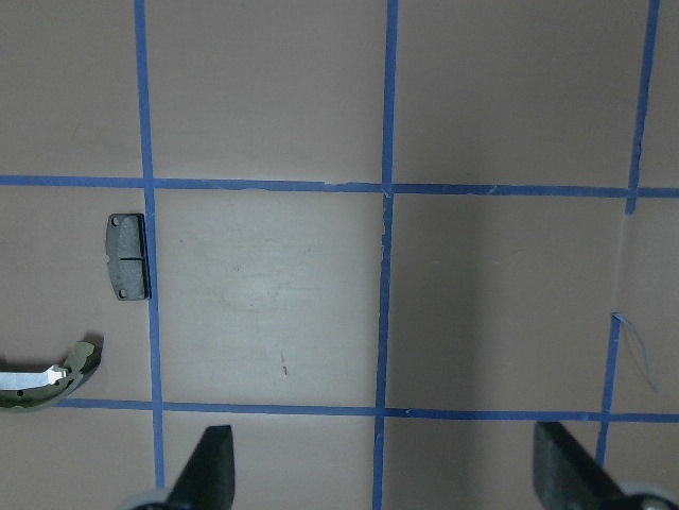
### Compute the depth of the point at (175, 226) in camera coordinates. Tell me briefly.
Roughly 19.7 in.

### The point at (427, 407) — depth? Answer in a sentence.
The camera is 20.7 in from the point at (427, 407).

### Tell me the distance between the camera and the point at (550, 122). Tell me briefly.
Estimated at 18.8 in.

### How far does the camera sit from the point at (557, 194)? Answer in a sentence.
Its depth is about 19.2 in.

